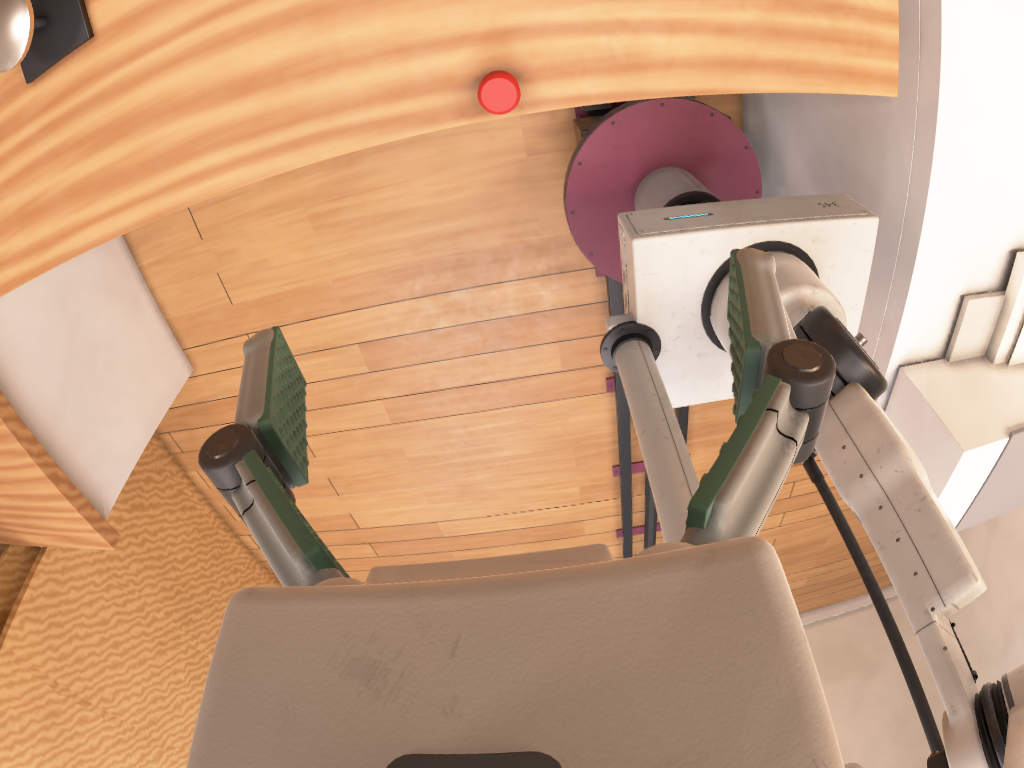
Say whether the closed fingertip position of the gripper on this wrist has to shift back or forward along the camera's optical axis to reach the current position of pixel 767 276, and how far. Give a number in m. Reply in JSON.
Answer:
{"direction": "back", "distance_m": 0.028}

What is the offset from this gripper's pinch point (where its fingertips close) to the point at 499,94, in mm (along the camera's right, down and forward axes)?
(-10, -270, 318)

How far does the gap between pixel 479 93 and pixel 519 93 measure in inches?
1.59

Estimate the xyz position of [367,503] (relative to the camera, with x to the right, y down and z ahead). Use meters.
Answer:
(-0.617, 0.510, 2.160)

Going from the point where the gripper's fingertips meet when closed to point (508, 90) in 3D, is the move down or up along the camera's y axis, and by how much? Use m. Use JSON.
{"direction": "up", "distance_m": 0.273}

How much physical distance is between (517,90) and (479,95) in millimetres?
39

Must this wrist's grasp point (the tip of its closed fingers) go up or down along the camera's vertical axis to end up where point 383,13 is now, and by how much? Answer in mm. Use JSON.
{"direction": "up", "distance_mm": 372}

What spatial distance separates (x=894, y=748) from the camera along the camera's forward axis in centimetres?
219.9

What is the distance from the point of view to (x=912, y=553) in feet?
1.162

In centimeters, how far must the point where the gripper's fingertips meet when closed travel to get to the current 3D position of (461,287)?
140.7

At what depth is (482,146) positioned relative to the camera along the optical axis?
4.160 feet

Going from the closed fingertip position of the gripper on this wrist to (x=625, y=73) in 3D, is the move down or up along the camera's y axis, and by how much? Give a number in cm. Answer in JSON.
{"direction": "up", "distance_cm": 32.0}

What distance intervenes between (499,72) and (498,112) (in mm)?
45

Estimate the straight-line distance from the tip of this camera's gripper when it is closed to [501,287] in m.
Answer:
1.403

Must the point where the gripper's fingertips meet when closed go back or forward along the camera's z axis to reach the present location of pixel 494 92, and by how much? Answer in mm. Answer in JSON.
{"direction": "forward", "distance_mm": 317}

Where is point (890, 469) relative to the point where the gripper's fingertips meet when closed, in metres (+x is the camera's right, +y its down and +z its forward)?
(0.355, 0.100, 0.243)

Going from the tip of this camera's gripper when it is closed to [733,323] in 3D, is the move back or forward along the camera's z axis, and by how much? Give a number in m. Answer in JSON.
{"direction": "back", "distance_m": 0.025}

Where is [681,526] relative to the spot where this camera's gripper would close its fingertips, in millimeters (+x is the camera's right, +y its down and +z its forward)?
(165, 157, 320)

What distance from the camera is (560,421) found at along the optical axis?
6.161 feet

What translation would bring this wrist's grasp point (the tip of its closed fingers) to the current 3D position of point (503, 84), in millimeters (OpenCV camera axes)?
(-6, -278, 312)
